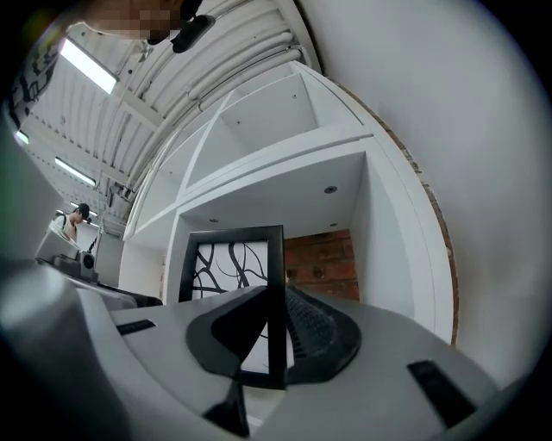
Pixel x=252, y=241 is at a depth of 129 mm.
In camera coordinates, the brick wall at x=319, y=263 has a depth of 341 mm.
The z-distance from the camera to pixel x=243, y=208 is 170 mm.
